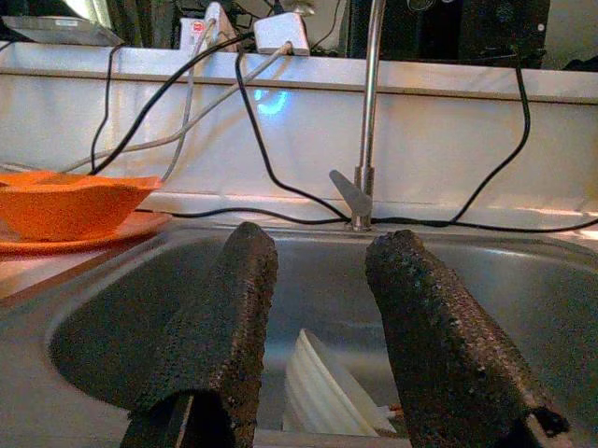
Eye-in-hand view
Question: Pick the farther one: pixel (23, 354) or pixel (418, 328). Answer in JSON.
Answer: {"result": "pixel (23, 354)"}

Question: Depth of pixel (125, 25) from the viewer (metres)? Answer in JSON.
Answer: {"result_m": 0.545}

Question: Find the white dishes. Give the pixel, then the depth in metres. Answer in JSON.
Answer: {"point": [323, 387], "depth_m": 0.279}

